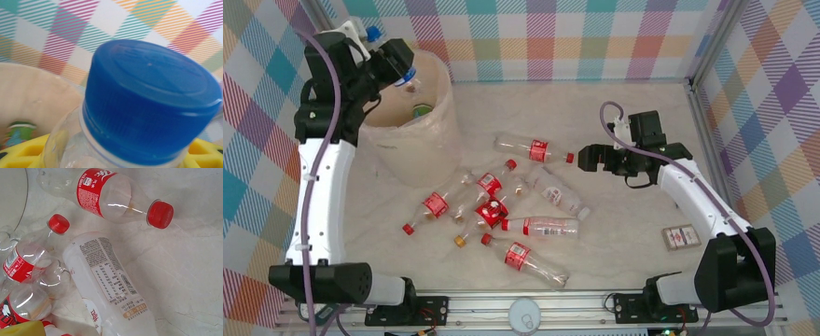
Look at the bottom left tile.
Question: What direction, left or right, puts the gripper in line with the white-labelled bottle at column 112, row 297?
Answer: Left.

Question: would 5 cm of forward travel leave the gripper short of the white-labelled bottle at column 112, row 297
Answer: Yes.

